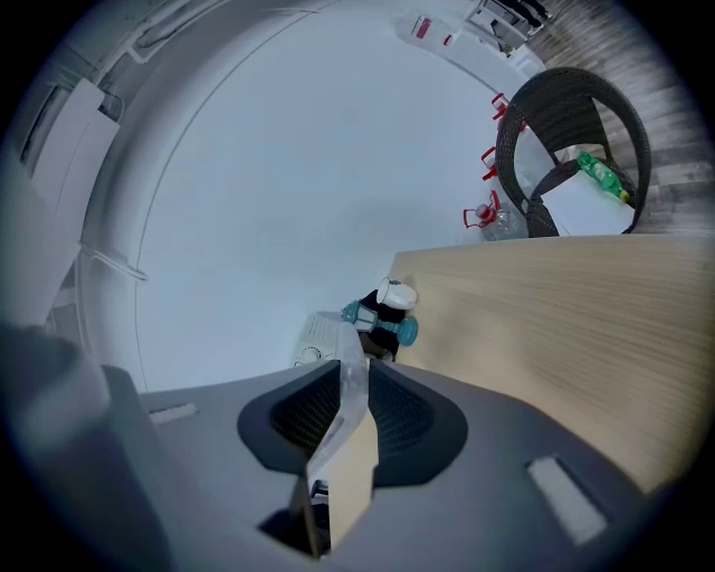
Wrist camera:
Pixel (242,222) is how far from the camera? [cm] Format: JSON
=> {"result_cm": 63.5}
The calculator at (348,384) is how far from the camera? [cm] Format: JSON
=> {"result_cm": 10.2}
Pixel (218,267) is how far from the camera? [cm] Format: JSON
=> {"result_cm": 64.0}
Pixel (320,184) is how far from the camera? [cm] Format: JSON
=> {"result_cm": 66.1}
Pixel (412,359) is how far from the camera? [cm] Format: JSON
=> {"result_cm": 36.2}
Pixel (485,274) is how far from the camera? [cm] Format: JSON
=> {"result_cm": 25.1}
